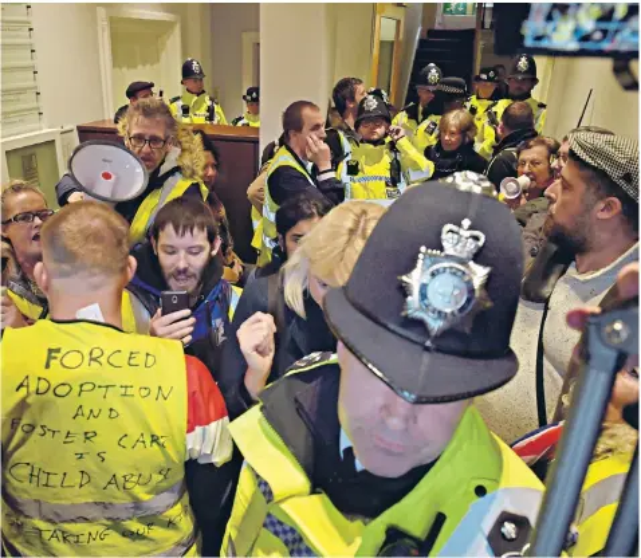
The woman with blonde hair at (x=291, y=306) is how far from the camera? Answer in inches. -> 75.9 in.
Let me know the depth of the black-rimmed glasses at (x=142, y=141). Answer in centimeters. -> 256.3 cm.
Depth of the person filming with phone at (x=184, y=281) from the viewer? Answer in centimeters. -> 217.1 cm.
